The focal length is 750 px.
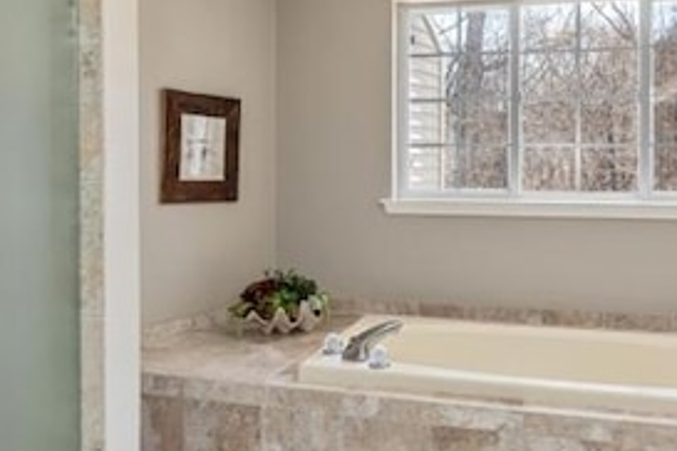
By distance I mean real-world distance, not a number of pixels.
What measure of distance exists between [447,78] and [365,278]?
43.1 inches

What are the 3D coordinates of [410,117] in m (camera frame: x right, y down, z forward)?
(0.37, -0.56, 3.74)

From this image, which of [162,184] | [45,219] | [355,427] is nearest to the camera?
[45,219]

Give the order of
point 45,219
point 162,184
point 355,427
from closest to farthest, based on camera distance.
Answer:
point 45,219 → point 355,427 → point 162,184

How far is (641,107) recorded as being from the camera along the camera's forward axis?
11.1 feet

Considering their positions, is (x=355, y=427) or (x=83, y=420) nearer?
(x=83, y=420)

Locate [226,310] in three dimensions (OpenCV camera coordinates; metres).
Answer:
(-0.51, 0.38, 3.56)

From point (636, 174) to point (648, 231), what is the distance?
274 millimetres

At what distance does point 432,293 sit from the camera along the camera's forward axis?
146 inches

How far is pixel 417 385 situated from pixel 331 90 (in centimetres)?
180

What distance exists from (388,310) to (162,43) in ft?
5.50

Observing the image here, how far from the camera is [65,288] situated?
164cm

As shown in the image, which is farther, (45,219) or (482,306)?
(482,306)

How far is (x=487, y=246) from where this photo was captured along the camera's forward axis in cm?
359

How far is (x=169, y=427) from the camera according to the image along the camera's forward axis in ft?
9.07

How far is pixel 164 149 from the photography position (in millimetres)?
3208

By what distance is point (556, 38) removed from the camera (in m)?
3.49

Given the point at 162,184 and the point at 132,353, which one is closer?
the point at 132,353

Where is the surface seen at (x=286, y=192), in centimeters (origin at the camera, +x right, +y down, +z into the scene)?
(-27, -19, 396)

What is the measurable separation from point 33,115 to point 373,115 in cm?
238

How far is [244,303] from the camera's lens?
133 inches

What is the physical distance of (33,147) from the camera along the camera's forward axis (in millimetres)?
1538

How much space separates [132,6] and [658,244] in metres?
2.58
